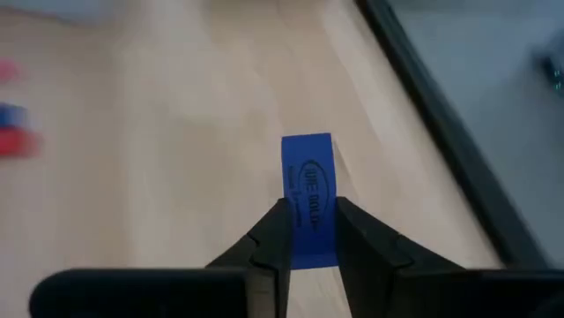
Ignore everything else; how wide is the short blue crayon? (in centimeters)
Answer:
1.6 centimeters
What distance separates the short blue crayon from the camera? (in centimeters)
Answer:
10.2 centimeters
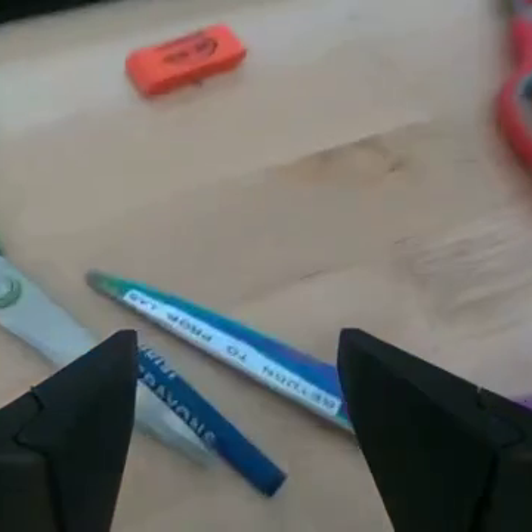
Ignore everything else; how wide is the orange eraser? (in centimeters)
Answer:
2.1 centimeters
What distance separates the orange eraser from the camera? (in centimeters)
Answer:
19.6 centimeters
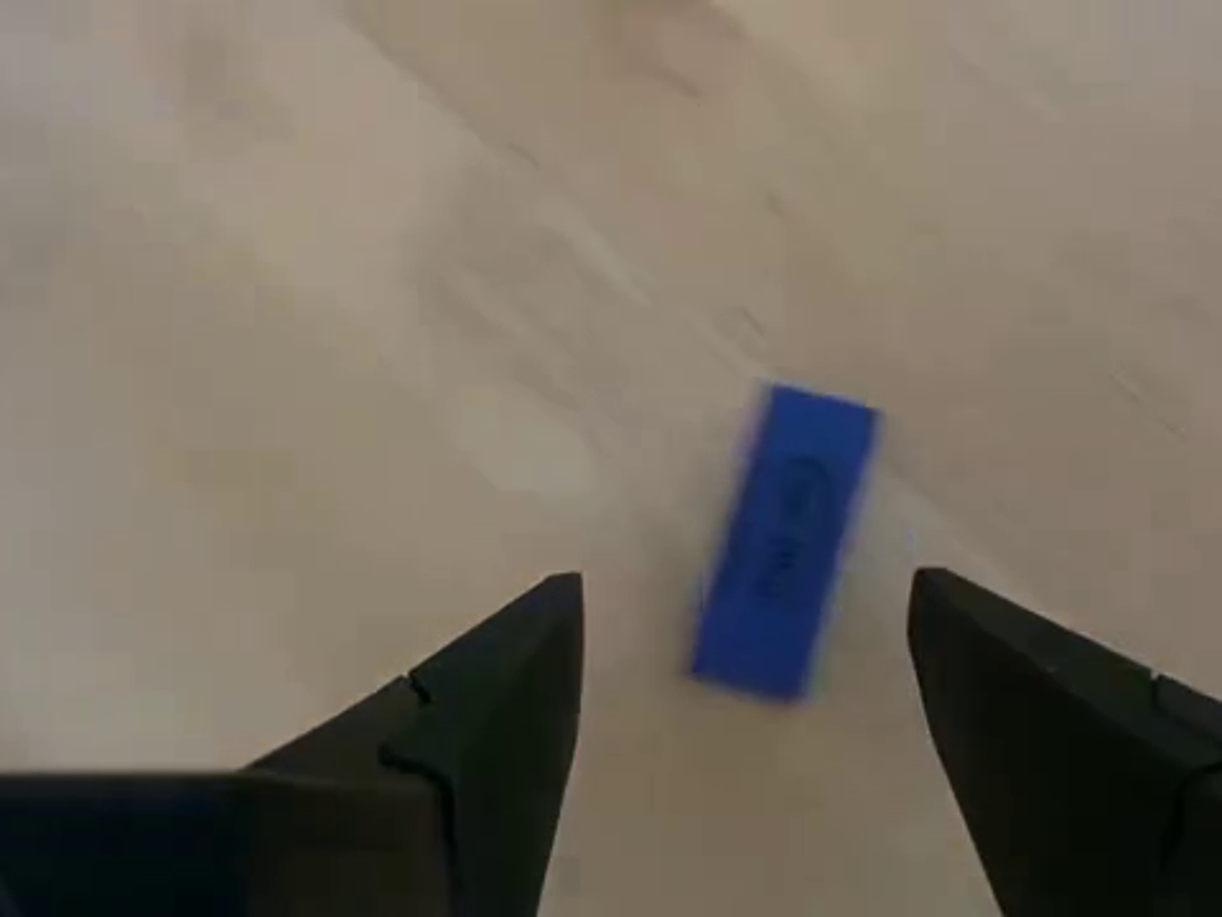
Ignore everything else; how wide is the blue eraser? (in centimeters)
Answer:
2.0 centimeters
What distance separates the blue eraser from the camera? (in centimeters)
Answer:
14.1 centimeters
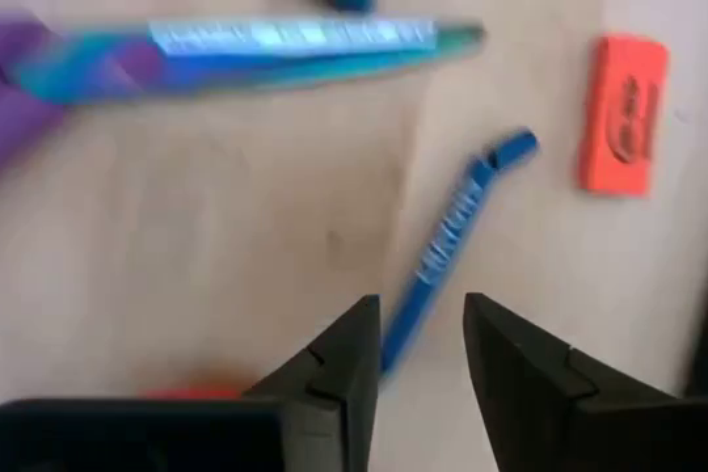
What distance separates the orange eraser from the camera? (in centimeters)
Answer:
12.6 centimeters
